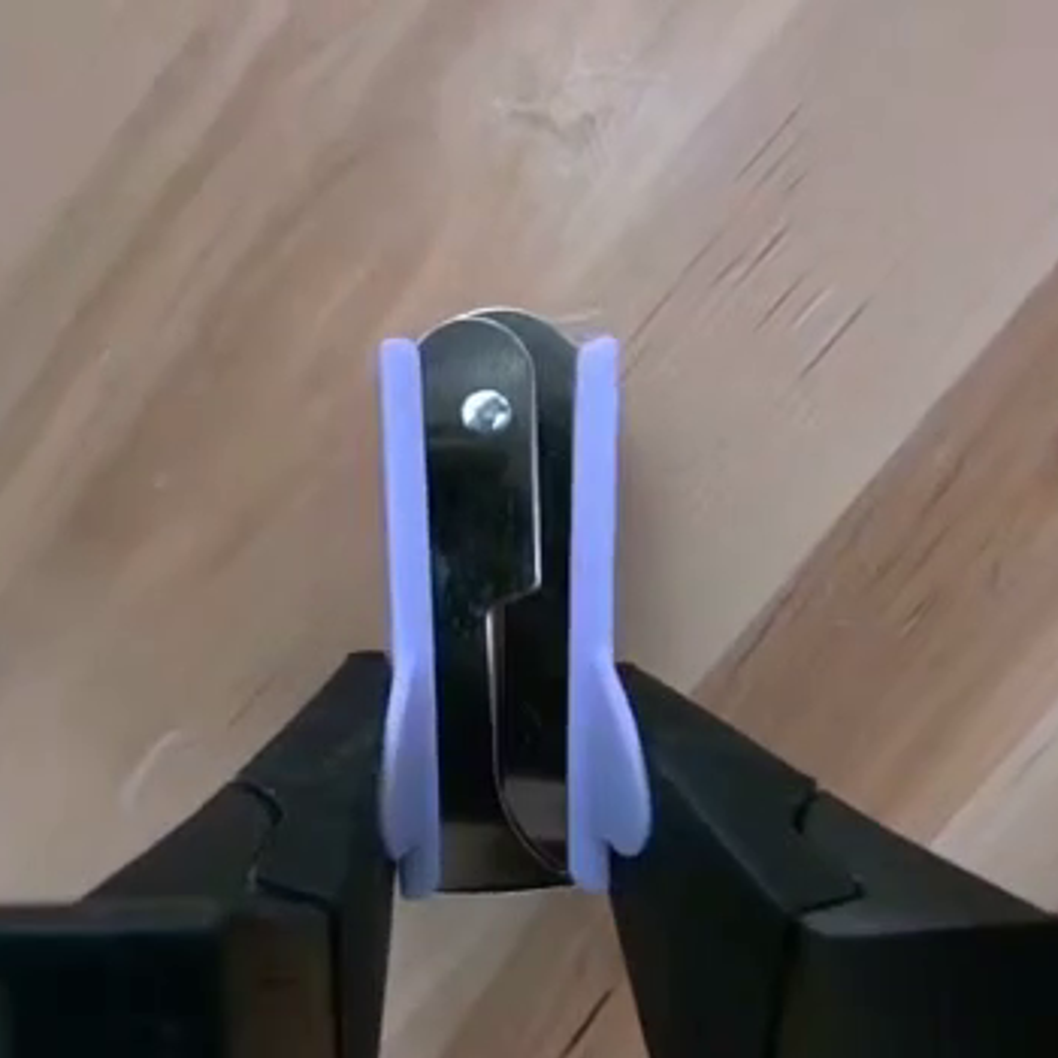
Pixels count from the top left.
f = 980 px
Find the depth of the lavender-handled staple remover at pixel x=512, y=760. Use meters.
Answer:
About 0.094 meters.
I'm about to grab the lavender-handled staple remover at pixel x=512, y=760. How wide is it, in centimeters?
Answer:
2.1 centimeters, roughly.
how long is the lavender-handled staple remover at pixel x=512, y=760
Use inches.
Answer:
It's about 2.2 inches long.
